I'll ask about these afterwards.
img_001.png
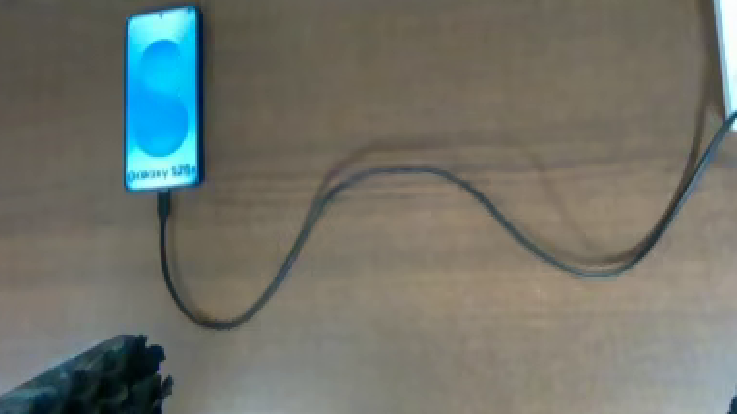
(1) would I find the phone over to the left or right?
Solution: Left.
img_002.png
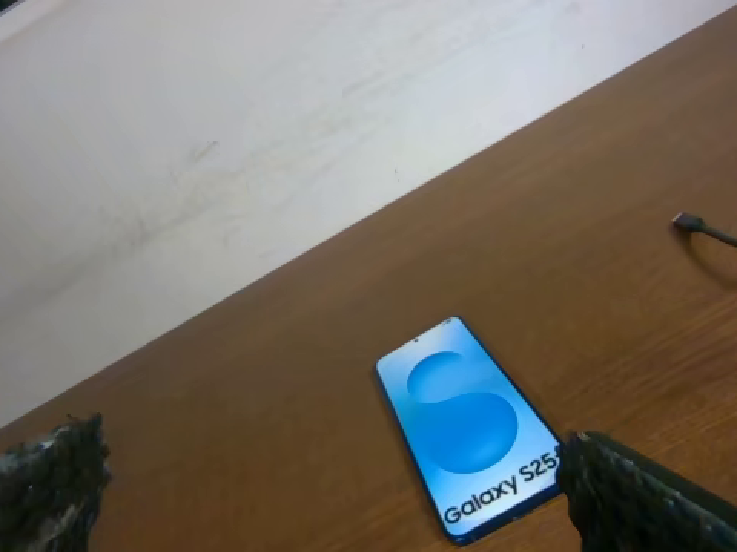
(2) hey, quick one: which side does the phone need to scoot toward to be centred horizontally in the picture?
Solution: Left.
